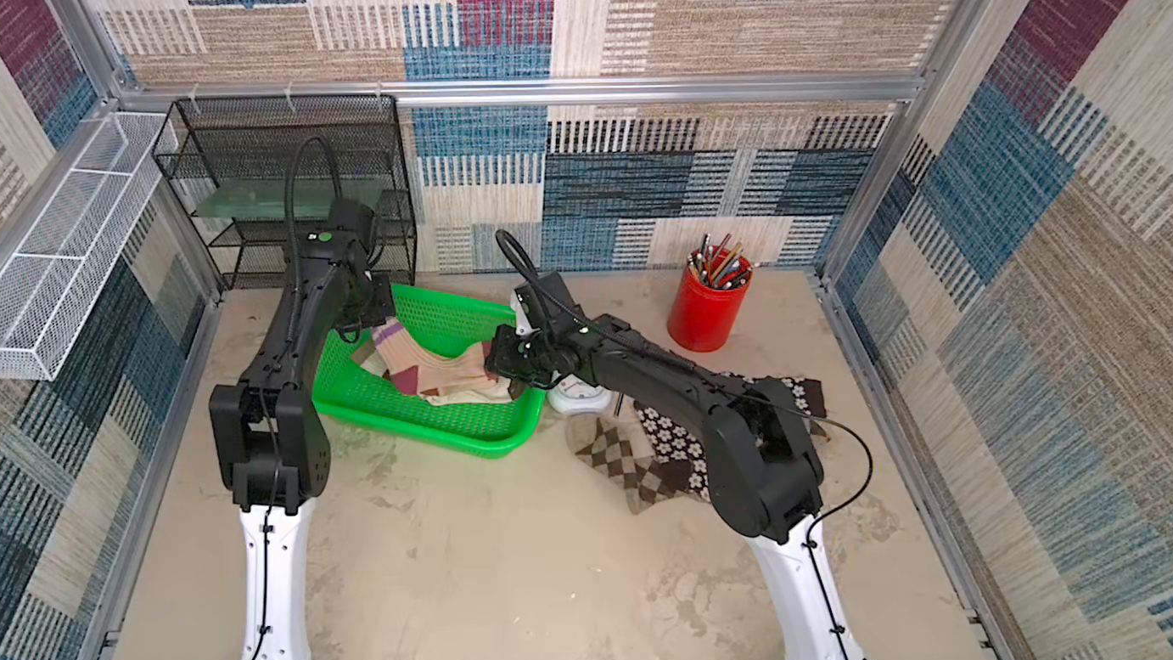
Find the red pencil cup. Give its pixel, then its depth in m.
(705, 300), 1.010 m
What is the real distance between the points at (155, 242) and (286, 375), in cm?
62.5
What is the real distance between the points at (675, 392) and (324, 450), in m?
0.362
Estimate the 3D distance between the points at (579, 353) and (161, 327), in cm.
75.0
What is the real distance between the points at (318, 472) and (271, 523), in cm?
6.5
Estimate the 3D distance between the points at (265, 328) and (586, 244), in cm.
61.2
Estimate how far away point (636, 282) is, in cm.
122.6
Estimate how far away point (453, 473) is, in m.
0.961
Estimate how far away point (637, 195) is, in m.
1.144
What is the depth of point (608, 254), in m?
1.246
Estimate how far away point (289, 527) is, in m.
0.634
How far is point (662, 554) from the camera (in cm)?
89.4
